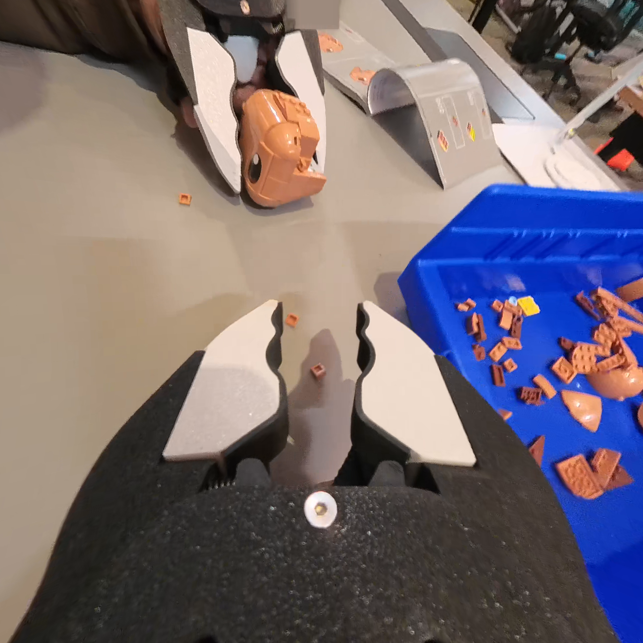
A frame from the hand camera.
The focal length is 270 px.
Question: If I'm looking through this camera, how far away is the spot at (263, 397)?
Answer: 3.0 in

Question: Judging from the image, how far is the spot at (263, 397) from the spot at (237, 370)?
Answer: 0.6 in

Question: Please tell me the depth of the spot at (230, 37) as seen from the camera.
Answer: 7.5 in

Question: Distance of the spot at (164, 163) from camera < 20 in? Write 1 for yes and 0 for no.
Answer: 1

